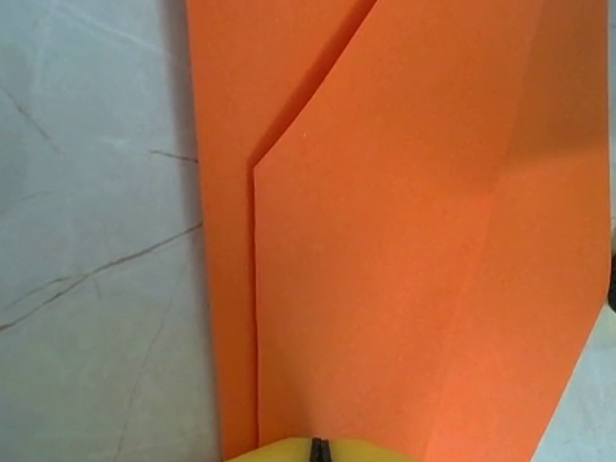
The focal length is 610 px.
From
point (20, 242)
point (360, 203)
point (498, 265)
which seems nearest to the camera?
point (20, 242)

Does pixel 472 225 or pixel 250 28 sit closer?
pixel 250 28

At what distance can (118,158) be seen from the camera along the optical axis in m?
0.07

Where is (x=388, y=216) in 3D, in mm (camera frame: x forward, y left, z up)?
(96, -13, 2)

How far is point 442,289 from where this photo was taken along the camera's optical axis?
10.5 centimetres

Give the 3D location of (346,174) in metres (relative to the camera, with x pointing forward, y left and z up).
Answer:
(0.090, -0.006, 0.008)

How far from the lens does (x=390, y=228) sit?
9.6cm

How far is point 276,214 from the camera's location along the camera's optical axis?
0.276ft

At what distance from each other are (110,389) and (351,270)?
0.125 feet

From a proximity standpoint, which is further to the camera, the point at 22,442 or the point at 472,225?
the point at 472,225

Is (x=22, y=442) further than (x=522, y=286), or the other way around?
(x=522, y=286)

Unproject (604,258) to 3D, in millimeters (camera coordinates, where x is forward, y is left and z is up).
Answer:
(132, -65, -6)

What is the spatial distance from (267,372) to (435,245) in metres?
0.04

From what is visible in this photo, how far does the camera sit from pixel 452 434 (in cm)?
11.2

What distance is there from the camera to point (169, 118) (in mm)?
76

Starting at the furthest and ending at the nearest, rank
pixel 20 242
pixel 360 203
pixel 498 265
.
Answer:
1. pixel 498 265
2. pixel 360 203
3. pixel 20 242

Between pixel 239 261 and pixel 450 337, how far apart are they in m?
0.05

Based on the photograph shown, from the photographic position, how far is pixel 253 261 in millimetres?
84

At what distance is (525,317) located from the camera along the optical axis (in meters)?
0.12

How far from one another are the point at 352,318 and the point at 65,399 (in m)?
0.04

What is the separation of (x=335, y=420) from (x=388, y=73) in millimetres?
55

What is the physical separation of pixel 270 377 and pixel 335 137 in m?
0.04

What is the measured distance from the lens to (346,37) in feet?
0.29
